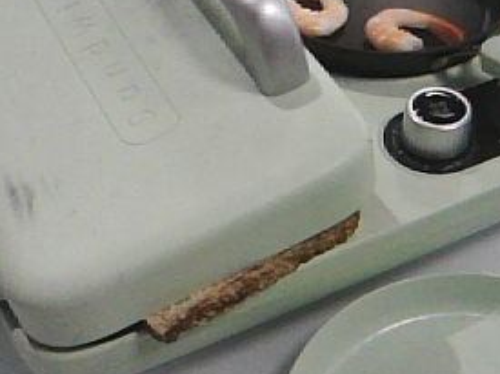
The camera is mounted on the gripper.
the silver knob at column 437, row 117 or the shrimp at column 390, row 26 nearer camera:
the silver knob
